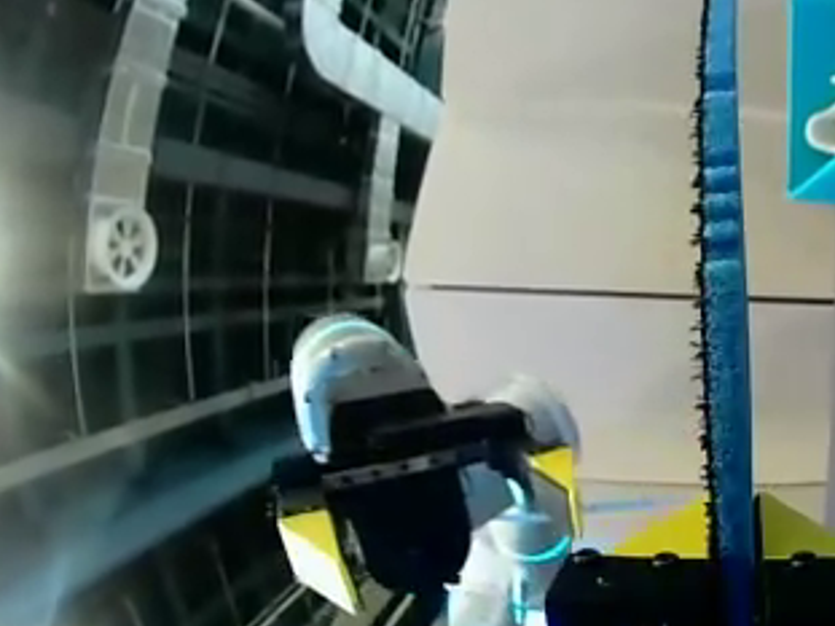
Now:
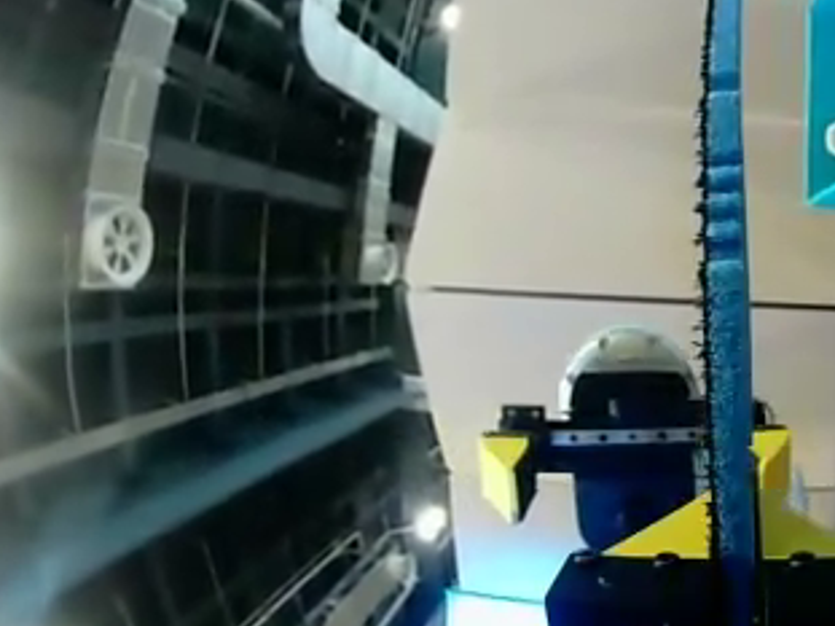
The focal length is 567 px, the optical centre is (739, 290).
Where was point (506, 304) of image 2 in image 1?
[503, 302]
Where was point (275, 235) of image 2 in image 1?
[279, 235]
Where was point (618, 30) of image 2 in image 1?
[613, 27]
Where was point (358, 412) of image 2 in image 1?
hidden
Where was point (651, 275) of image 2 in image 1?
[650, 271]
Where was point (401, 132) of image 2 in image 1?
[404, 131]
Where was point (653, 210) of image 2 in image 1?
[651, 209]
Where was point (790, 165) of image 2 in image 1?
[775, 158]
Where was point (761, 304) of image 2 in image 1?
[758, 299]
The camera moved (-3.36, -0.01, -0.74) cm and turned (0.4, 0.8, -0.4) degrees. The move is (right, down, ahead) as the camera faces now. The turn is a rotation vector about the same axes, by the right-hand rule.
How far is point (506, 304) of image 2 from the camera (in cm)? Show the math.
In image 1: (503, 302)
Lens distortion: too large to triangulate
Estimated depth ≈ 163.2 cm
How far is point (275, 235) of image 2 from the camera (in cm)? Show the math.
In image 1: (279, 235)
Lens distortion: too large to triangulate
Estimated depth ≈ 413.9 cm
